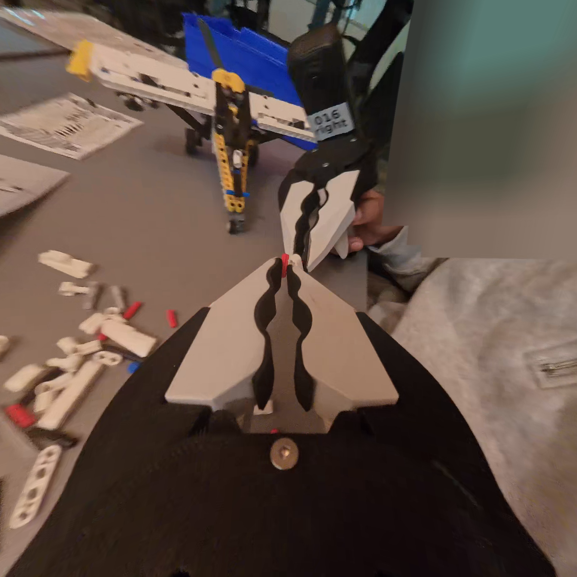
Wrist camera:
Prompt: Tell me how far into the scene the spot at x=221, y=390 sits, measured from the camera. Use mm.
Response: Maybe 66 millimeters.

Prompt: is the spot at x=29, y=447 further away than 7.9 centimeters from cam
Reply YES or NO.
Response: YES.

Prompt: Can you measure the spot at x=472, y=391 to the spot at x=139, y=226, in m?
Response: Just about 0.331 meters.

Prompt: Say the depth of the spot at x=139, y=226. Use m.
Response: Roughly 0.246 meters.

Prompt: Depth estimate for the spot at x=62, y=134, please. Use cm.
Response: I'd estimate 29.2 centimeters.

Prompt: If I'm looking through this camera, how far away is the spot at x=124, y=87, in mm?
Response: Maybe 235 millimeters.

